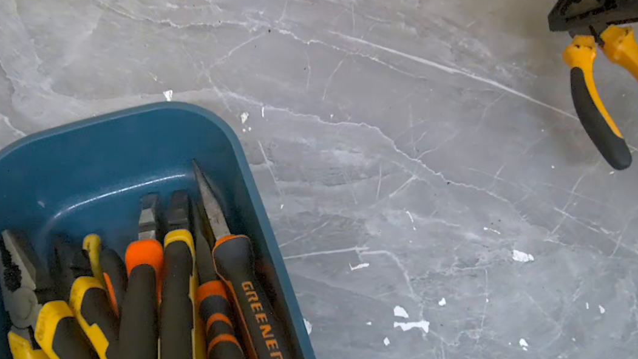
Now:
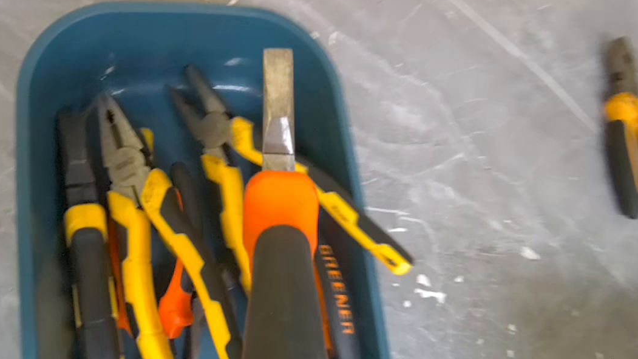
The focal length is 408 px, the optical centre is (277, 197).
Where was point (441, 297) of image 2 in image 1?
[425, 326]
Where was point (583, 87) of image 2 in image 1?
[535, 79]
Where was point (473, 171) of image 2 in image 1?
[432, 189]
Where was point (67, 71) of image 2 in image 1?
[13, 199]
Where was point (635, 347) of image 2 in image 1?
out of view
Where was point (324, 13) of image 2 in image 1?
[251, 94]
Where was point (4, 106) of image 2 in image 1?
out of view
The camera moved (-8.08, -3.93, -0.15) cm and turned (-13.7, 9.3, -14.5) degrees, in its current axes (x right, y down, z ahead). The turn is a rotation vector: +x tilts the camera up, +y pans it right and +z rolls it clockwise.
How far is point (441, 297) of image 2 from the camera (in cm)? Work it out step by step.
Match in image 1: (425, 326)
Lens distortion: small, but non-square pixels can throw off triangulation
Depth ≈ 29.6 cm
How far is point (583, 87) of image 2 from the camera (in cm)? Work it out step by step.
Match in image 1: (535, 79)
Lens distortion: small, but non-square pixels can throw off triangulation
Depth ≈ 37.8 cm
